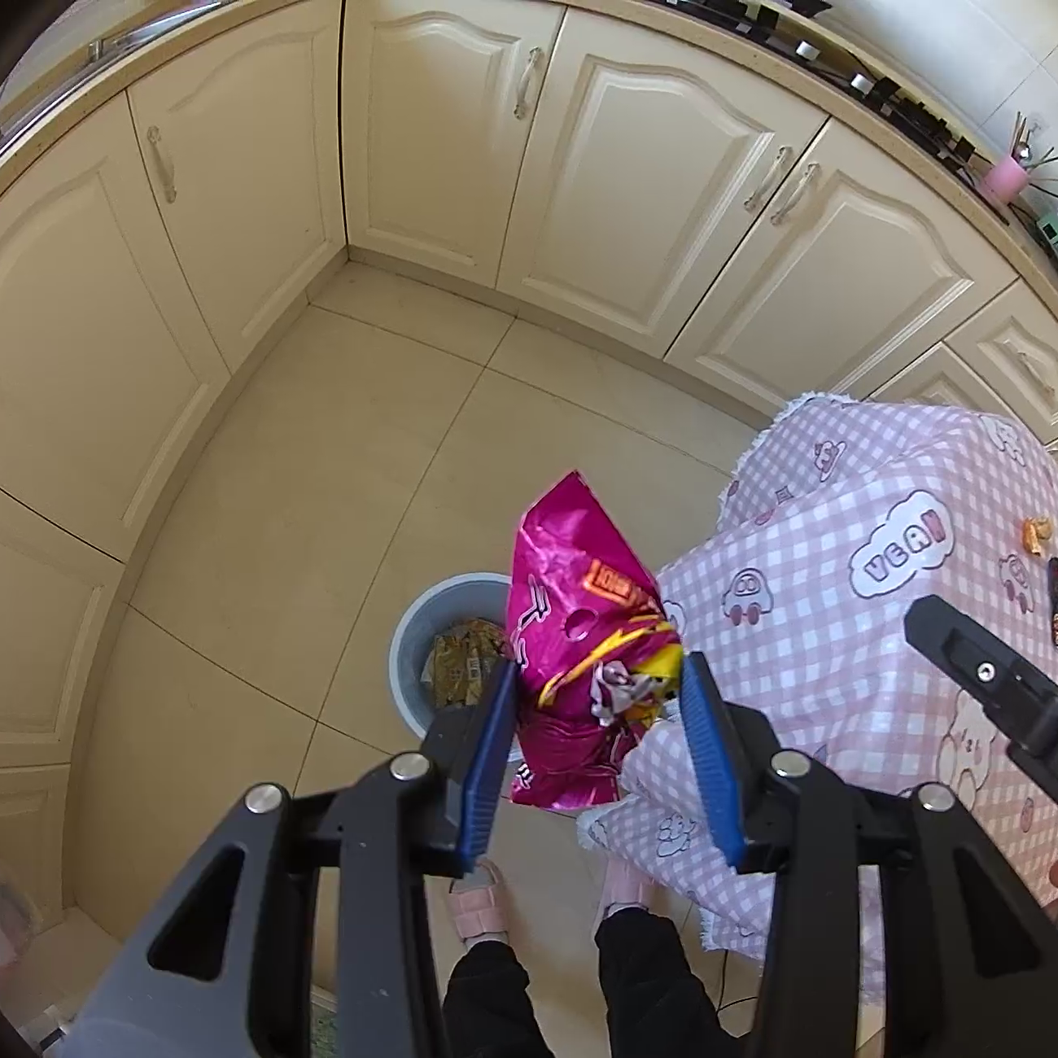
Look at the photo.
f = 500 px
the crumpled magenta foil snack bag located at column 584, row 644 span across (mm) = 43
